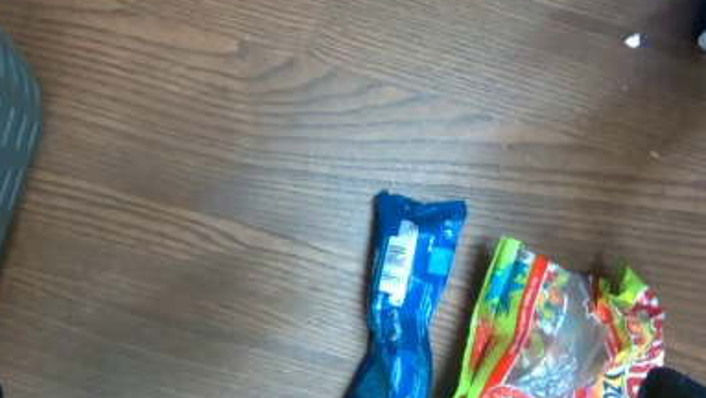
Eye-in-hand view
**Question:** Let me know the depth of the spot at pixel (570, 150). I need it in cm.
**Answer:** about 44.3 centimetres

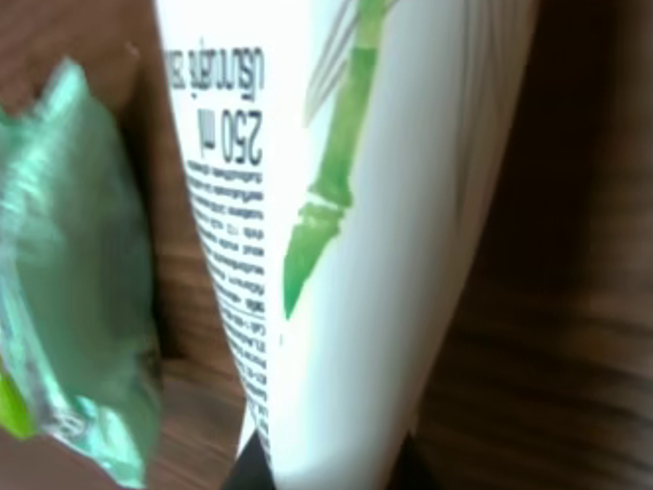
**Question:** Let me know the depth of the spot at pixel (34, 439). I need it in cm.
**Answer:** about 33.0 centimetres

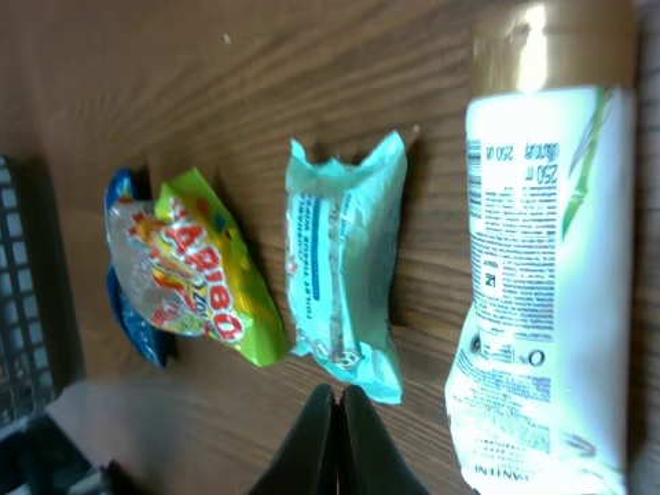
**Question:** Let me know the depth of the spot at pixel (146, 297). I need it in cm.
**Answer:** about 31.6 centimetres

